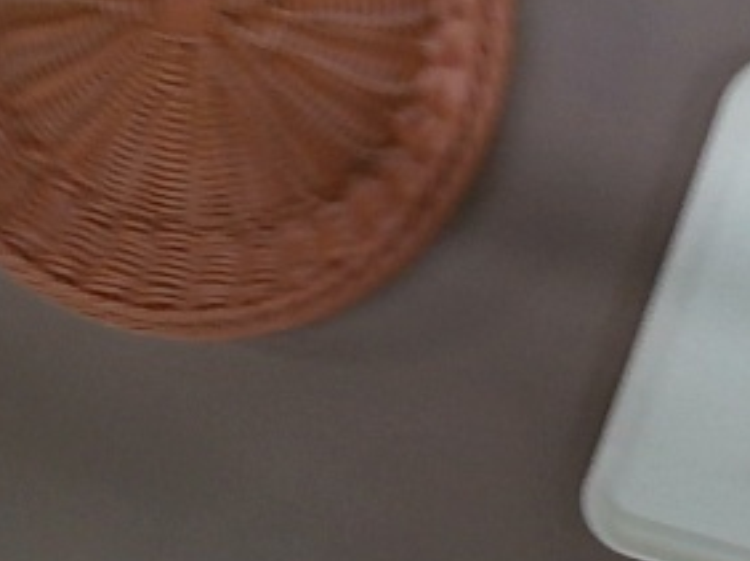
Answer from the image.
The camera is 481 millimetres above the table.
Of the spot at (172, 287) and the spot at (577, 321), the spot at (172, 287) is higher.
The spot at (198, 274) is 30 millimetres above the table.
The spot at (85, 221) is 22 millimetres above the table.
